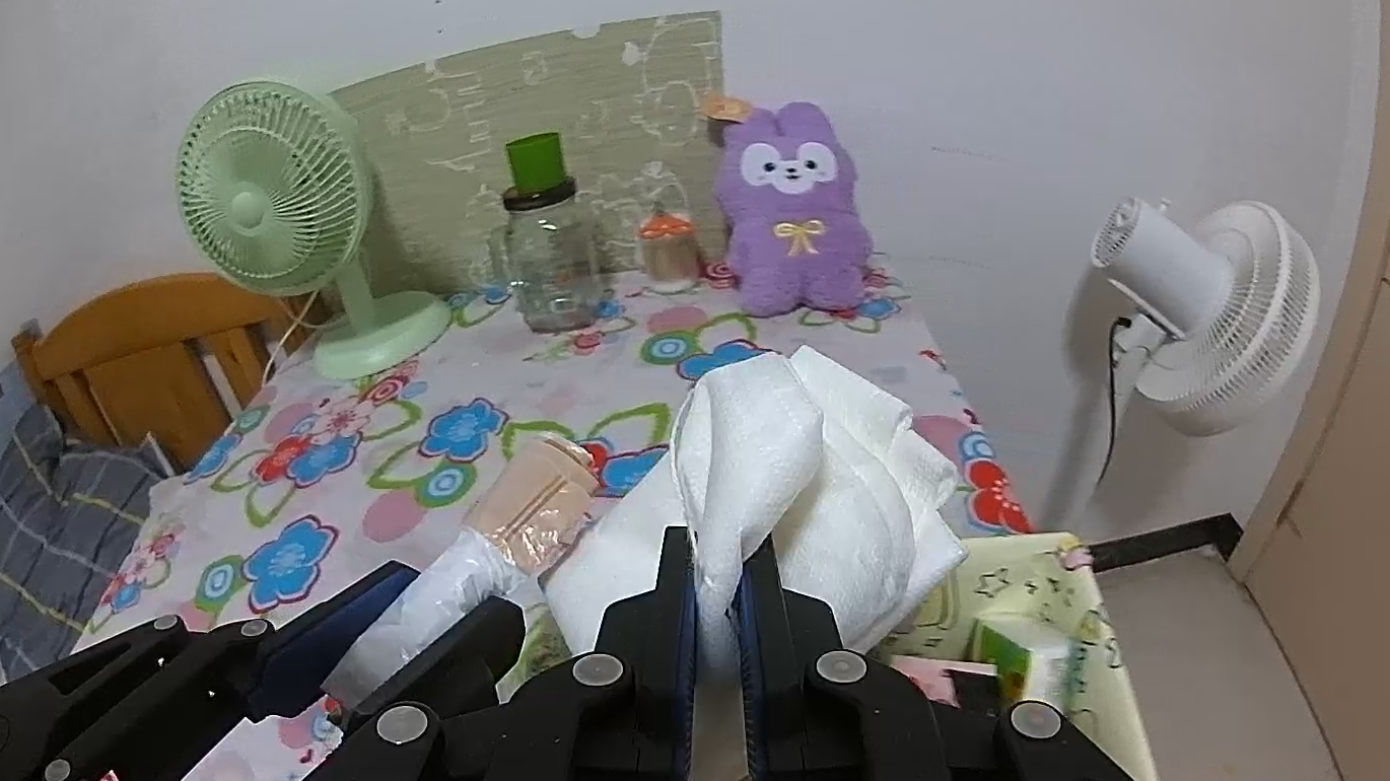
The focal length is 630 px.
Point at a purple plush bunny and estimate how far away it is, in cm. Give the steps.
Position in the image: (800, 244)
Endpoints: (730, 221), (853, 199)
Span in pixels = √((853 - 730)² + (221 - 199)²) = 125 px
Physical span ≈ 12.1 cm
Distance = focal length × physical span / span in pixels = 630 × 12.1 / 125 = 61.0 cm
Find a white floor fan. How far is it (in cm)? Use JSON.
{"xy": [1228, 291], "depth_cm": 50.0}
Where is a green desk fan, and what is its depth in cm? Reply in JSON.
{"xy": [270, 162], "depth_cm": 41.2}
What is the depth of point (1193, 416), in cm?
53.3
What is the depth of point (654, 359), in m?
0.542
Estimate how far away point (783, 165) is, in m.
0.569
